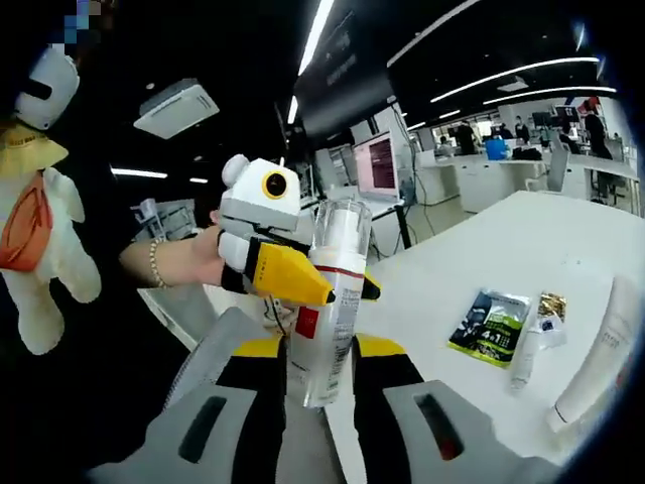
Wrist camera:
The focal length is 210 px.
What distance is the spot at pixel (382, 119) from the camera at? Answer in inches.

151.6 in

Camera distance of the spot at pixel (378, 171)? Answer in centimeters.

73.5 cm

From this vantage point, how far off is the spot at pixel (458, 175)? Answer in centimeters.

241.1 cm

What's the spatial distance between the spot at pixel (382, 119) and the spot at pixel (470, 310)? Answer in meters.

4.612 m

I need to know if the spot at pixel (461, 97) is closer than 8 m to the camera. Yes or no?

yes

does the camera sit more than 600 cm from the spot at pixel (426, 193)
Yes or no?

no

